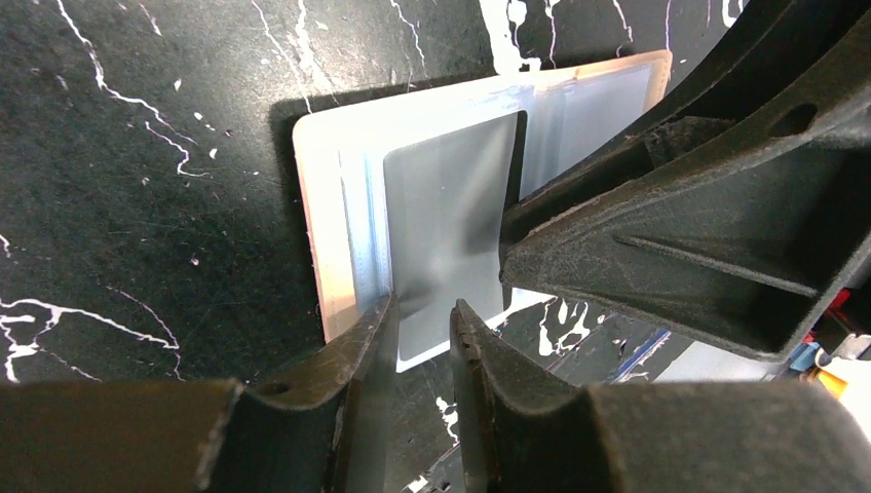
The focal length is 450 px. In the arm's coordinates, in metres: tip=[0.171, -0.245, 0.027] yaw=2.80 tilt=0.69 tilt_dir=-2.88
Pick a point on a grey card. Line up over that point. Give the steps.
Grey card: pixel (447, 247)
Spot straight below the gripper: (408, 293)
Error right in the image ≈ 0.016 m
Error up in the image ≈ 0.014 m
Image right, in the arm's axes = (cos(yaw), sin(yaw)) = (cos(2.80), sin(2.80)) = (-0.942, 0.335)
Image up, in the arm's axes = (-sin(yaw), cos(yaw)) = (-0.335, -0.942)
Move = error right * image right + error up * image up = 0.016 * (-0.942, 0.335) + 0.014 * (-0.335, -0.942) = (-0.020, -0.008) m
Target = tip + move = (0.171, -0.245) + (-0.020, -0.008) = (0.151, -0.253) m
Length of the move = sqrt((-0.020)^2 + (-0.008)^2) = 0.022 m
Already lined up (within 0.02 m)? 0.022 >= 0.02, so no
